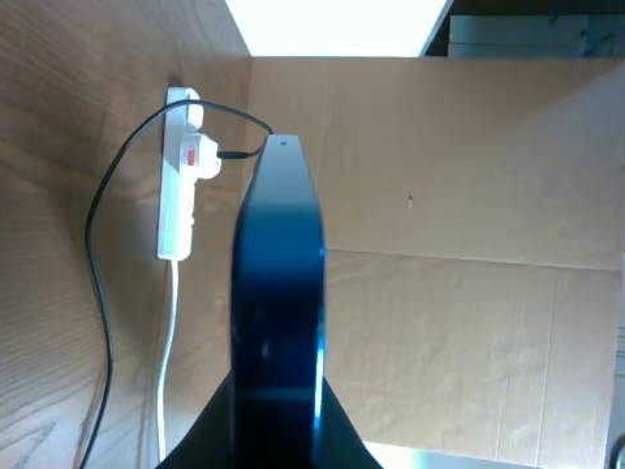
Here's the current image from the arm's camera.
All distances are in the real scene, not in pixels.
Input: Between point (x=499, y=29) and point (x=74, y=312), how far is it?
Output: About 346.2 cm.
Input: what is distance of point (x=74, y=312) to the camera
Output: About 34.1 cm.
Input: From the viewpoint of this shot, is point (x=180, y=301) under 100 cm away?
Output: Yes.
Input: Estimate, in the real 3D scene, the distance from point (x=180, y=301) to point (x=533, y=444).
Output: About 77.8 cm.
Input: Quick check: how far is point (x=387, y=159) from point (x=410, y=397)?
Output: About 51.2 cm.
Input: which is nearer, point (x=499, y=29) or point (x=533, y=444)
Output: Point (x=533, y=444).
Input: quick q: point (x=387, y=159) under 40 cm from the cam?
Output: No.
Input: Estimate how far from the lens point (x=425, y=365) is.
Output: About 91.6 cm.
